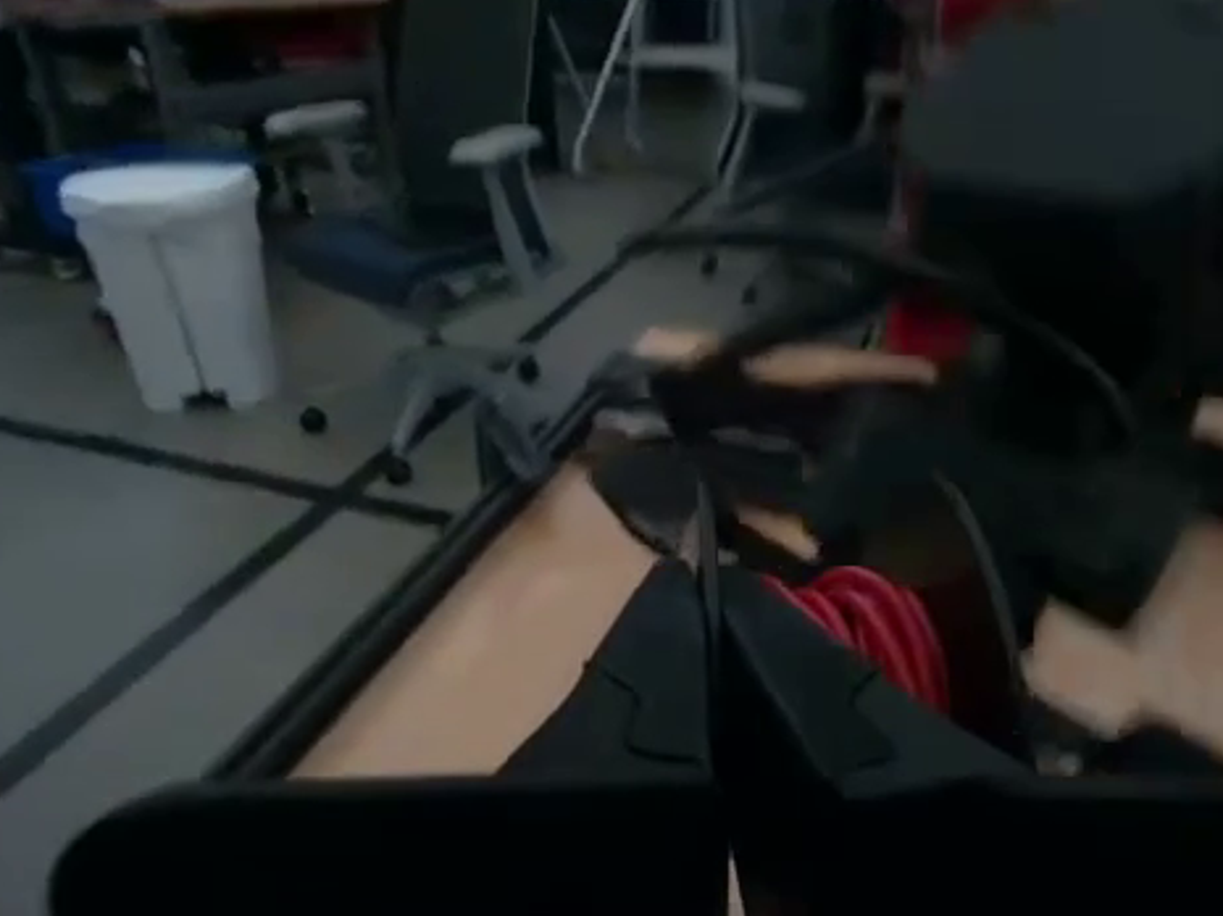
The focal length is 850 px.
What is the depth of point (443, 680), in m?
0.414
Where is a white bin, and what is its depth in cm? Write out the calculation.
Pixel: (164, 214)
Edges: (156, 163), (182, 403)
Apparent size = √((182 - 156)² + (403 - 163)²) = 241 px
True size ≈ 63.8 cm
Distance = focal length × true size / apparent size = 850 × 63.8 / 241 = 225.0 cm
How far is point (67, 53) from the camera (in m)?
3.029
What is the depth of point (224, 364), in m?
2.317
